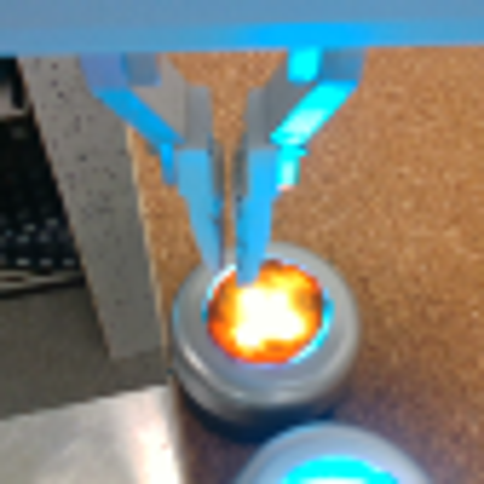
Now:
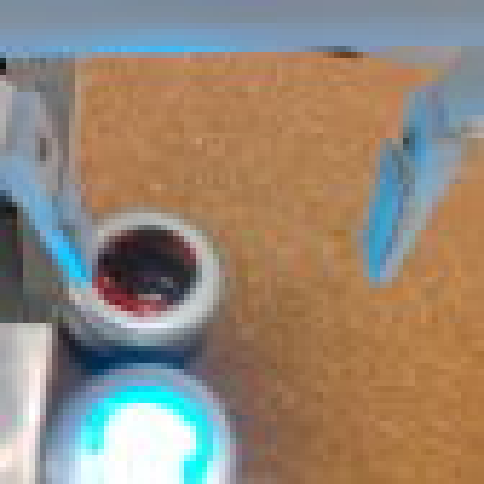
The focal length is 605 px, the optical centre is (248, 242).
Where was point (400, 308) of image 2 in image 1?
out of view
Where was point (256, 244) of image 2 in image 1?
[370, 254]
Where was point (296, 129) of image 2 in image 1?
[373, 118]
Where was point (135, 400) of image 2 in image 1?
[304, 475]
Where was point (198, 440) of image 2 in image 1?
out of view
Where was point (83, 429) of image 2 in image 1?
out of view
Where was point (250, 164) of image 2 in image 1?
[335, 167]
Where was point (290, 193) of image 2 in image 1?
[390, 187]
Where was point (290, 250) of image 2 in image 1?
[412, 251]
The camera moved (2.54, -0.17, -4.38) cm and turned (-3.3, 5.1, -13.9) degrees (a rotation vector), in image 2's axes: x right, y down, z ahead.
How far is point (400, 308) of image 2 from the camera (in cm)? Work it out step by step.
Match in image 1: out of view, so can't triangulate
Estimated depth ≈ 31.9 cm
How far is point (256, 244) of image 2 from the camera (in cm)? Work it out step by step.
Match in image 1: (370, 254)
Lens distortion: small
With the camera's turn undone = (370, 254) rotated by (3.3, -5.1, 13.9) degrees = (313, 242)
Shift in x = 313 - 256 = 57 px
Pixels from centre = 313 - 248 = 65 px
Depth = (focal length · move right - pixels from centre · move ahead) / shift = (605 · 2.54 - 65 · (-4.38)) / 57 = (1536.7 - (-284.7)) / 57 = 1821.4 / 57 = 32.0 cm
